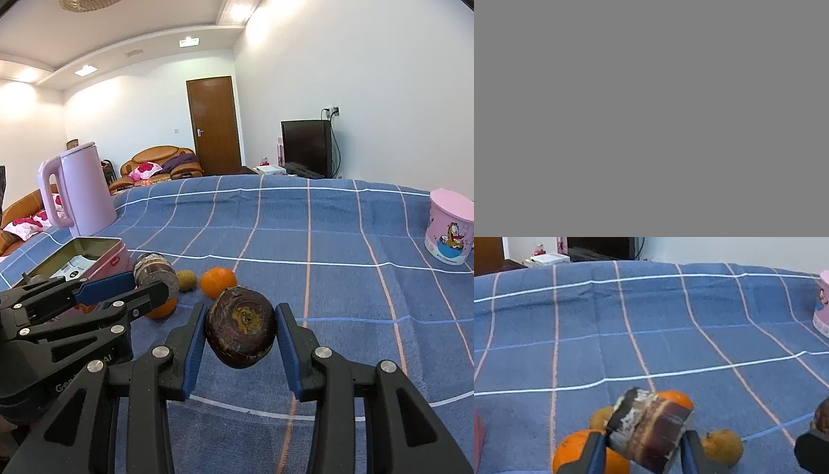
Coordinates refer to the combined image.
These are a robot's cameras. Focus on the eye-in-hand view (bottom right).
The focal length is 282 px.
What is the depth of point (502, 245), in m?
3.601
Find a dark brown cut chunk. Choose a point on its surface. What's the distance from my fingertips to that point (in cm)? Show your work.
Where the fingertips would meet: at (642, 441), depth ≈ 13.1 cm
Dark brown cut chunk: at (651, 433), depth ≈ 10.9 cm
Forward = object depth - fingertip depth = 10.9 - 13.1 = -2.2 cm
Right of the fingertips ≈ 0.4 cm
Down from the fingertips ≈ -0.9 cm
Total distance = sqrt(forward^2 + right^2 + down^2) = sqrt((-2.2)^2 + 0.4^2 + (-0.9)^2) = 2.4 cm
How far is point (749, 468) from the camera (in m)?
0.177
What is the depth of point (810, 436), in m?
0.100
